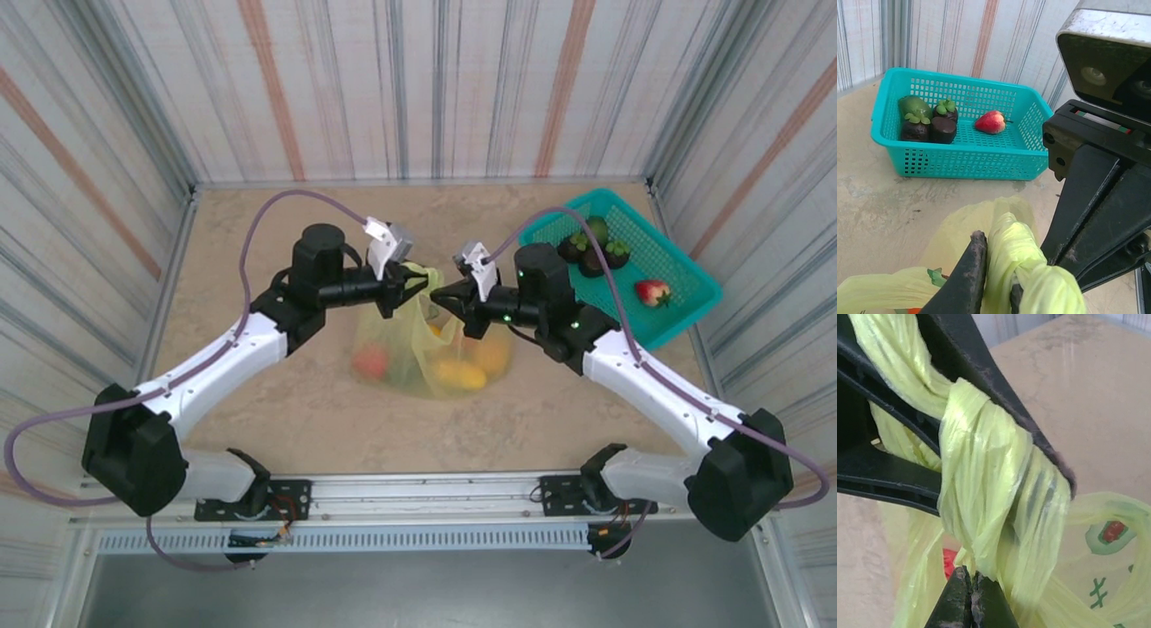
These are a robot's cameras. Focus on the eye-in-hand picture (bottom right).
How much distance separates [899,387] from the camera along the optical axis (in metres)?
0.080

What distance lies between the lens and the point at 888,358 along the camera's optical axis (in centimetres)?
8.0

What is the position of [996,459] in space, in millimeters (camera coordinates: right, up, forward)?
(1, 3, 83)

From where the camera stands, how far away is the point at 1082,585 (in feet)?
1.124

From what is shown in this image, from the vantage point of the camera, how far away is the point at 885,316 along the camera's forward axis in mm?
79

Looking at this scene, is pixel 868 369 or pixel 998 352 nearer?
pixel 868 369

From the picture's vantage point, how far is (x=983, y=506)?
8.9 cm

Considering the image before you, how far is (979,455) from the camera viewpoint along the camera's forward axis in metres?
0.083

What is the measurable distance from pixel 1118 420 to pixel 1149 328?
28.8 cm

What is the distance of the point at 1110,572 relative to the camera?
1.138 ft

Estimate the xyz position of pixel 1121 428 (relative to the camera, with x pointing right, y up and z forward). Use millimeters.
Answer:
(174, 58, 480)

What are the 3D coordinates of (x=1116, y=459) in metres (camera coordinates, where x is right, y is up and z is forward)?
(0.154, 0.014, 0.445)

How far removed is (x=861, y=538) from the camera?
0.426 metres

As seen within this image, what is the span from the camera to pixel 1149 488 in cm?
40.7

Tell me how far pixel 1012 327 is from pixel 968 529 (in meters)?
0.776

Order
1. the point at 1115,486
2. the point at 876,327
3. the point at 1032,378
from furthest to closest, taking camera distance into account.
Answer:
1. the point at 1032,378
2. the point at 1115,486
3. the point at 876,327

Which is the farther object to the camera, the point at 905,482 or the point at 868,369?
the point at 905,482

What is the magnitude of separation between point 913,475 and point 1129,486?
35.6 centimetres

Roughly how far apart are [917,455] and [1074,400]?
464 mm

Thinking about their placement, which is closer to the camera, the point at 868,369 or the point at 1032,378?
the point at 868,369

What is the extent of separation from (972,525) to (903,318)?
0.178ft

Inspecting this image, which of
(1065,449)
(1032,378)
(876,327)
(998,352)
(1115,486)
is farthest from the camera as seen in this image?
(998,352)

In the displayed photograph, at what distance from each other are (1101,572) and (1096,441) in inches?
7.48
